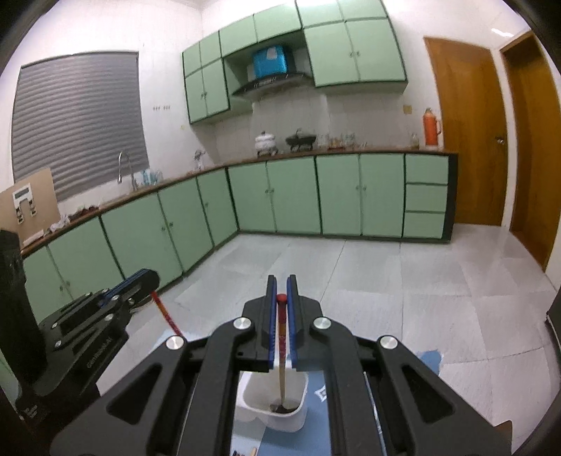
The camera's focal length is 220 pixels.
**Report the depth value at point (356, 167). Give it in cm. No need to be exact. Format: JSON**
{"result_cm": 158}

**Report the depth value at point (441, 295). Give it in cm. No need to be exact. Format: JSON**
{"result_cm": 99}

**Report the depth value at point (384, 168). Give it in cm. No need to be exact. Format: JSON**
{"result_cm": 148}

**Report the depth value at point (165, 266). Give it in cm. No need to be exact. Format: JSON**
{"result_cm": 147}

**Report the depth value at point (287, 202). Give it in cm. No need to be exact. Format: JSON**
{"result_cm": 198}

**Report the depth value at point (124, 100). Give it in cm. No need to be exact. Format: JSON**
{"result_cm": 138}

